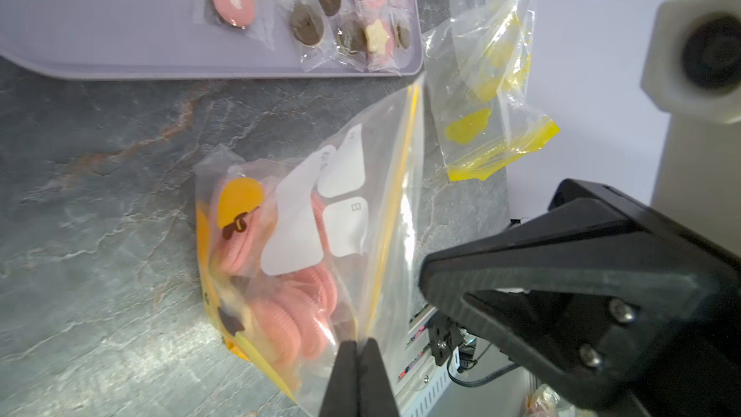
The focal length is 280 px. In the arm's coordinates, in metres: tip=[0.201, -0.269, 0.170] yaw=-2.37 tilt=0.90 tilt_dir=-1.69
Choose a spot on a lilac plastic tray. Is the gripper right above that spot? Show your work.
Lilac plastic tray: at (79, 13)
Spot straight below the gripper: (207, 281)
Gap right in the image ≈ -0.069 m
Gap up in the image ≈ 0.150 m
Image right, in the arm's axes = (cos(yaw), sin(yaw)) = (cos(-2.37), sin(-2.37)) = (-0.717, -0.697)
Image up, in the arm's axes = (-sin(yaw), cos(yaw)) = (0.697, -0.717)
Move = gap right * image right + gap up * image up = -0.069 * (-0.717, -0.697) + 0.150 * (0.697, -0.717) = (0.154, -0.059) m
New position = tip + move = (0.201, -0.269) + (0.154, -0.059) = (0.355, -0.328) m
Length of the move = sqrt(0.154^2 + (-0.059)^2) = 0.165 m
Lined up (within 0.02 m)? 0.165 >= 0.02, so no
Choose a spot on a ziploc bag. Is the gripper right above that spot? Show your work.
Ziploc bag: at (477, 57)
Spot straight below the gripper: (207, 281)
Gap right in the image ≈ 0.293 m
Gap up in the image ≈ 0.227 m
Image right, in the arm's axes = (cos(yaw), sin(yaw)) = (cos(-2.37), sin(-2.37)) = (-0.717, -0.697)
Image up, in the arm's axes = (-sin(yaw), cos(yaw)) = (0.697, -0.717)
Move = gap right * image right + gap up * image up = 0.293 * (-0.717, -0.697) + 0.227 * (0.697, -0.717) = (-0.052, -0.367) m
New position = tip + move = (0.201, -0.269) + (-0.052, -0.367) = (0.149, -0.636) m
Length of the move = sqrt((-0.052)^2 + (-0.367)^2) = 0.371 m
Lined up (within 0.02 m)? 0.371 >= 0.02, so no
